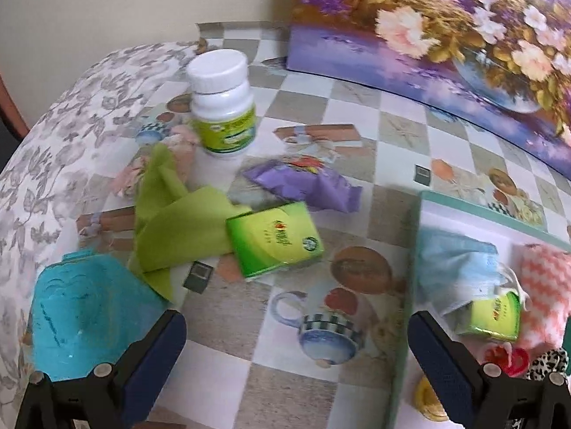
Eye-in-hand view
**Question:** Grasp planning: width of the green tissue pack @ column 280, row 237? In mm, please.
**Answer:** 64 mm.

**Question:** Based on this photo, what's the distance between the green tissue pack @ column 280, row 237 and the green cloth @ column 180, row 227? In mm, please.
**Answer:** 75 mm.

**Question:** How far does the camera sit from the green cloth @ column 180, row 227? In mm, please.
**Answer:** 187 mm.

